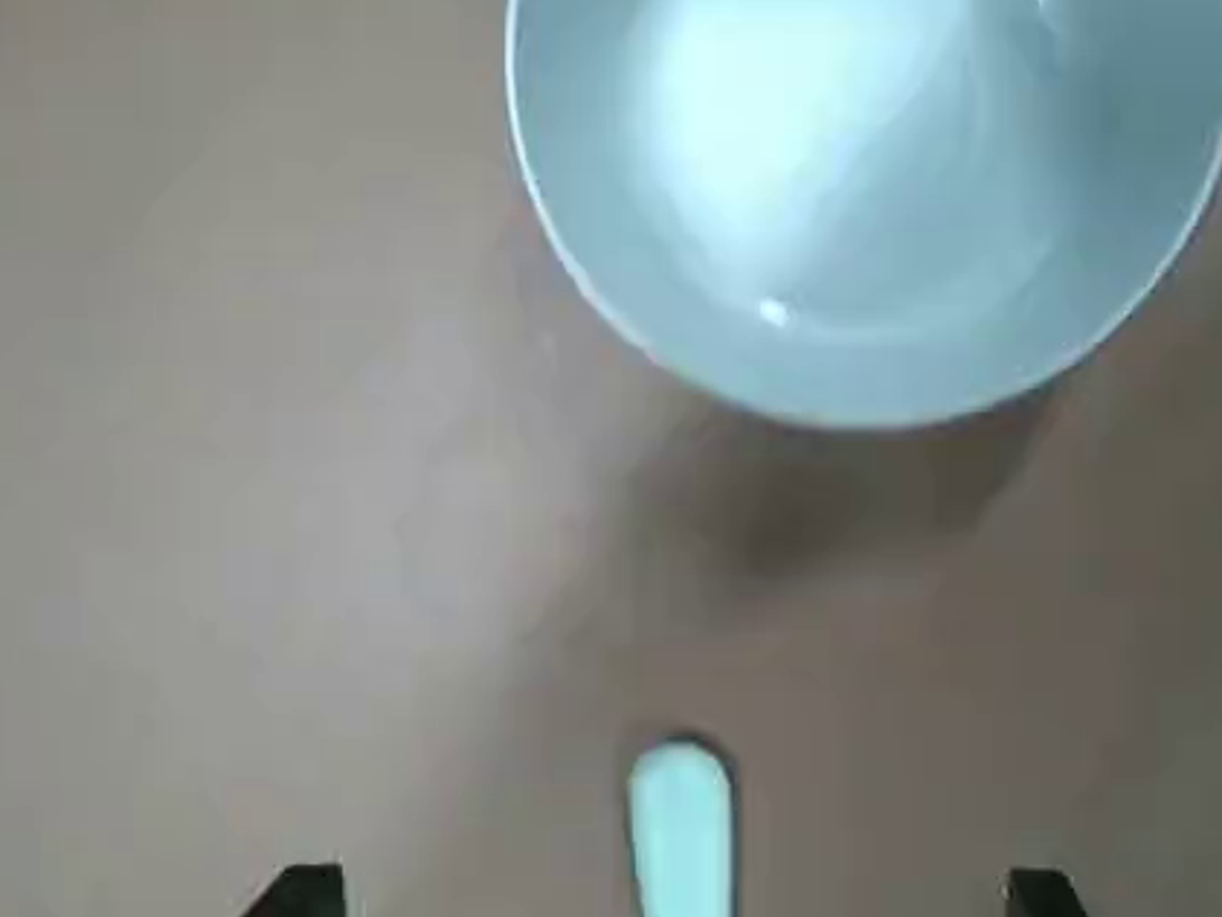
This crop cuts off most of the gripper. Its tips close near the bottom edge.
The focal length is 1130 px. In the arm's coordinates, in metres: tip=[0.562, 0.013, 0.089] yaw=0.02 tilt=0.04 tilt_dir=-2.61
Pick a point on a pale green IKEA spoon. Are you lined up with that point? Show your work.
Pale green IKEA spoon: at (674, 787)
Where the gripper would land: (729, 683)
Gap right in the image ≈ -0.012 m
Gap up in the image ≈ -0.023 m
Image right, in the arm's axes = (cos(yaw), sin(yaw)) = (cos(0.02), sin(0.02)) = (1.000, 0.020)
Image up, in the arm's axes = (-sin(yaw), cos(yaw)) = (-0.020, 1.000)
Move = gap right × image right + gap up × image up = -0.012 × (1.000, 0.020) + (-0.023) × (-0.020, 1.000) = (-0.012, -0.023) m
Target = tip + move = (0.562, 0.013) + (-0.012, -0.023) = (0.550, -0.010) m
Distance to move = √((-0.012)² + (-0.023)²) = 0.026 m
Lined up (within 0.02 m)? 0.026 ≥ 0.02, so no
